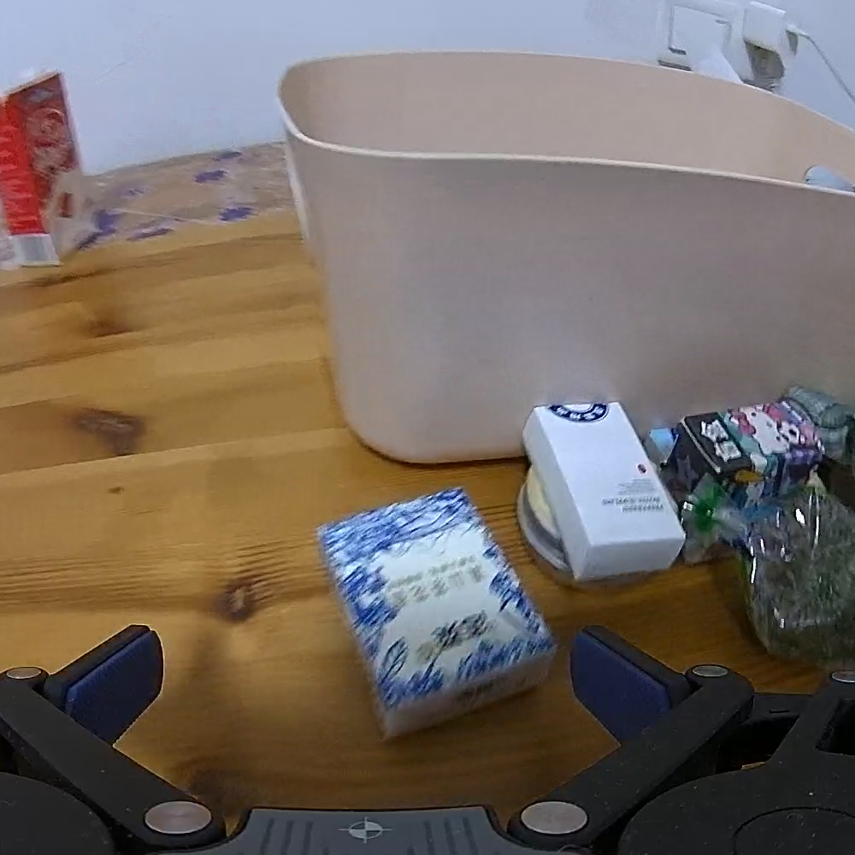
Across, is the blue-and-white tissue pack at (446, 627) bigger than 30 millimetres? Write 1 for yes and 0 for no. 1
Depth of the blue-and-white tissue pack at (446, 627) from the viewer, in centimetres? 16 centimetres.
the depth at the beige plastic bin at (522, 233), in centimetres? 15 centimetres.
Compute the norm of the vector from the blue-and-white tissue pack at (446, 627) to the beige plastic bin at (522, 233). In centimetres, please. 10 centimetres.
